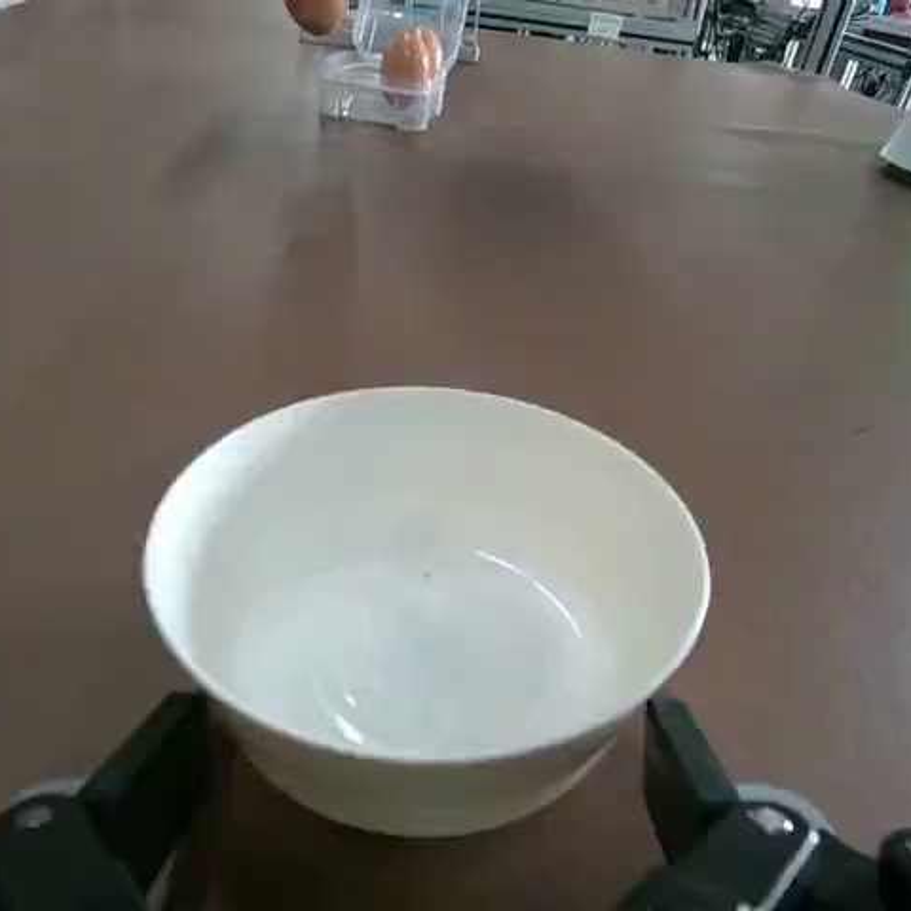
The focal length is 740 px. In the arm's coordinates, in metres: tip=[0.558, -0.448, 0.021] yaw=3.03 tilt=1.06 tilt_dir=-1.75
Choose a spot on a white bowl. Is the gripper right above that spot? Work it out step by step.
White bowl: at (429, 589)
Spot straight below the gripper: (425, 738)
Error right in the image ~ -0.001 m
Error up in the image ~ 0.040 m
Image right, in the arm's axes = (cos(yaw), sin(yaw)) = (cos(3.03), sin(3.03)) = (-0.994, 0.111)
Image up, in the arm's axes = (-sin(yaw), cos(yaw)) = (-0.111, -0.994)
Move = error right * image right + error up * image up = -0.001 * (-0.994, 0.111) + 0.040 * (-0.111, -0.994) = (-0.003, -0.040) m
Goal = tip + move = (0.558, -0.448) + (-0.003, -0.040) = (0.555, -0.488) m
Length of the move = sqrt((-0.003)**2 + (-0.040)**2) = 0.040 m
Lined up (within 0.02 m)? 0.040 >= 0.02, so no
